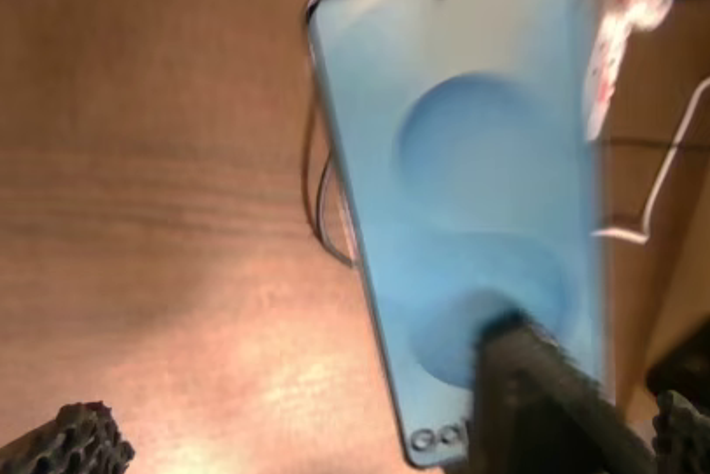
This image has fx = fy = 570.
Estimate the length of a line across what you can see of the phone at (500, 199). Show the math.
Actual size ≈ 6.8 cm
Edge pixels: (353, 229), (596, 180)
Size in the image = √((596 − 353)² + (229 − 180)²) = 248 px
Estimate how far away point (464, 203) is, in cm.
15.0
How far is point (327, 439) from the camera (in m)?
0.439
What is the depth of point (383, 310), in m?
0.159
